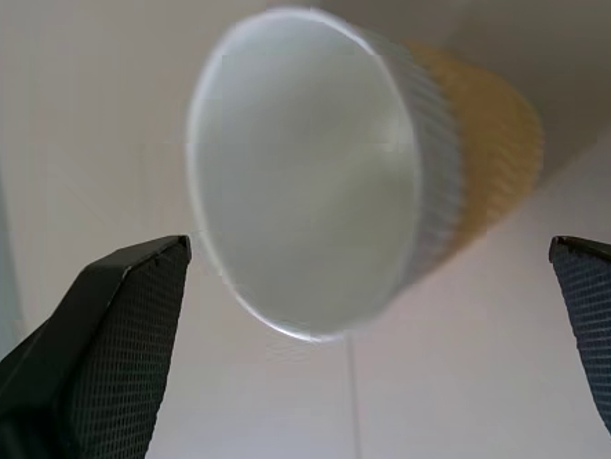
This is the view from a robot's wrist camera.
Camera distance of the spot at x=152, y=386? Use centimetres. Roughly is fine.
8 centimetres

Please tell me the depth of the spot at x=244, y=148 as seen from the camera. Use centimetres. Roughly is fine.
16 centimetres

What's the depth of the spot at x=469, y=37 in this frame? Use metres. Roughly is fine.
0.19 metres

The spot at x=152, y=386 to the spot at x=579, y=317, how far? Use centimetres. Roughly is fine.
7 centimetres

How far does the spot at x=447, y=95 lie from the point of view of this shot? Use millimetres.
129 millimetres

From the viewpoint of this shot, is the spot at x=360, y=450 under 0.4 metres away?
yep

